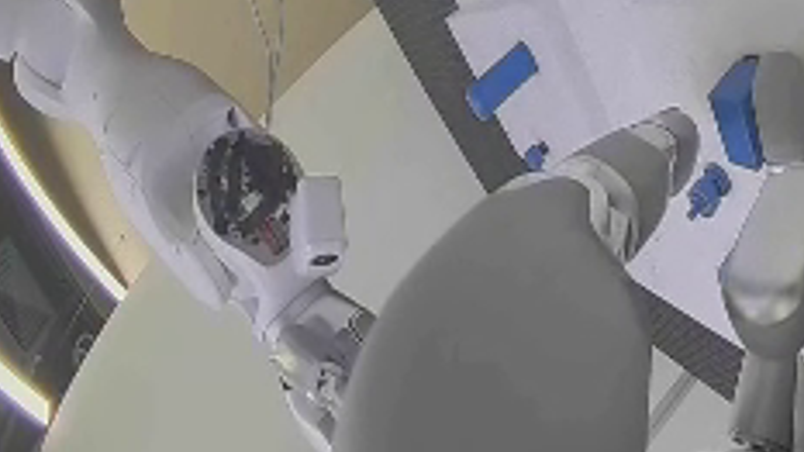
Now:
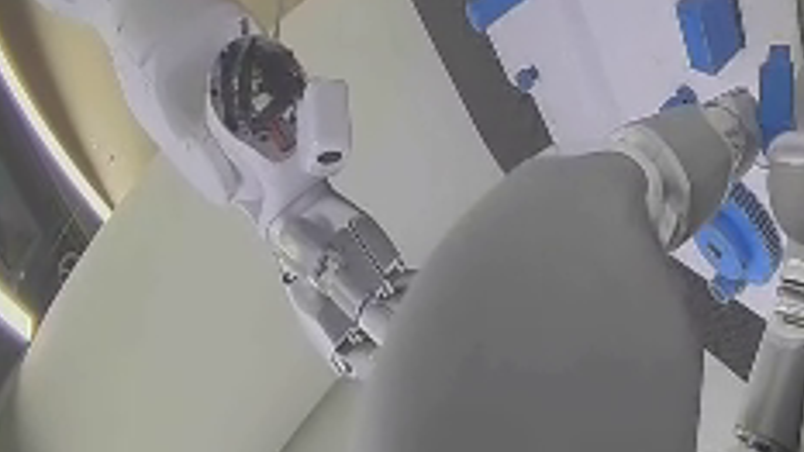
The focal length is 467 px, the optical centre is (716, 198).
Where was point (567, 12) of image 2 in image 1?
[579, 92]
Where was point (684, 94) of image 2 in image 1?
[716, 179]
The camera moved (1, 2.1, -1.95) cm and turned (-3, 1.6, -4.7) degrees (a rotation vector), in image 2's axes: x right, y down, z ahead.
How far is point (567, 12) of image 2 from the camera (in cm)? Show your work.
Match in image 1: (579, 92)
Lens distortion: too large to triangulate
Estimated depth ≈ 23.3 cm
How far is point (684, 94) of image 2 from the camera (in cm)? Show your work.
Match in image 1: (716, 179)
Lens distortion: too large to triangulate
Estimated depth ≈ 20.9 cm
